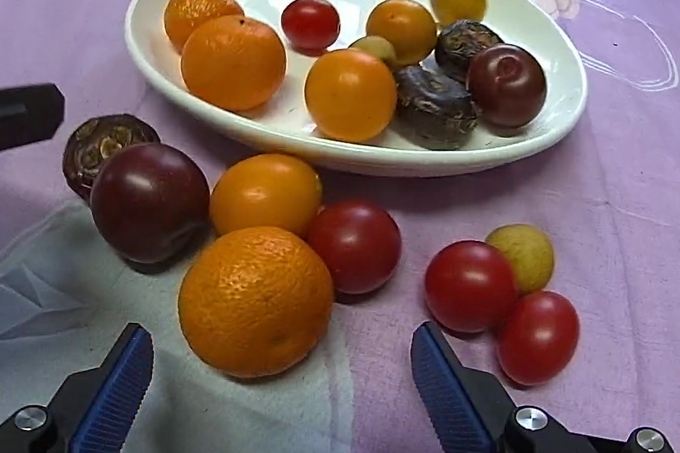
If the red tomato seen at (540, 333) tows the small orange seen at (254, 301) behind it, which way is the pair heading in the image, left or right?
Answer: Right.
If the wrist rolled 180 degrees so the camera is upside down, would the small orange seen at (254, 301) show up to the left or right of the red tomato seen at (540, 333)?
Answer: Right.
